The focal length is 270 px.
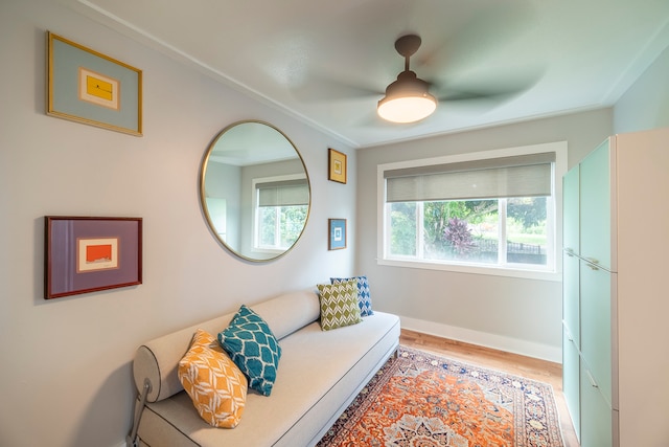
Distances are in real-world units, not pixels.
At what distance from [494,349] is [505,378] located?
623mm

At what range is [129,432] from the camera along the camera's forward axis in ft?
5.24

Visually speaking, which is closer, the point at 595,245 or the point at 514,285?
the point at 595,245

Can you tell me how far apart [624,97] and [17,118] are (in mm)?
4103

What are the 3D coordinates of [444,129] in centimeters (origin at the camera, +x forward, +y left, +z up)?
(315, -130, 111)

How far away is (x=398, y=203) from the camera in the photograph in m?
3.76

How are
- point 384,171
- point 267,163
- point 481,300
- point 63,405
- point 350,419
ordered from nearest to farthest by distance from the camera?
1. point 63,405
2. point 350,419
3. point 267,163
4. point 481,300
5. point 384,171

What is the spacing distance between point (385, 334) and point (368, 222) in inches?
70.0

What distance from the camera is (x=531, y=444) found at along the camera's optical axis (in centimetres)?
176

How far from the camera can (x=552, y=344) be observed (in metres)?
2.78

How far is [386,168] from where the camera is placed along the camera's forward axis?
3.76 metres

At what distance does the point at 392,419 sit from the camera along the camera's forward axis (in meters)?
1.96

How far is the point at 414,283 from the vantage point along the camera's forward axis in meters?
3.55

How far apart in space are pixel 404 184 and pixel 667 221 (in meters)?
2.59

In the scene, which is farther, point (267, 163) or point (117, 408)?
point (267, 163)

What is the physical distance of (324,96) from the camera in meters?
2.39

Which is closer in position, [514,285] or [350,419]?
[350,419]

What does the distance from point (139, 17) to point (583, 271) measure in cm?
299

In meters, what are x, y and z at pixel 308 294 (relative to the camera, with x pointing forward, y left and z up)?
(2.64, 0.25, -0.70)

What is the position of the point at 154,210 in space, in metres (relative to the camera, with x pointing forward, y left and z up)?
(1.72, 1.16, 0.08)

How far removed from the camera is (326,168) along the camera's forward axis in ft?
10.9

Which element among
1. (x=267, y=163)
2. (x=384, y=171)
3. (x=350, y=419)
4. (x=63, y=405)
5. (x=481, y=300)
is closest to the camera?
(x=63, y=405)

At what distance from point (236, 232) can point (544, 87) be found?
2821 millimetres
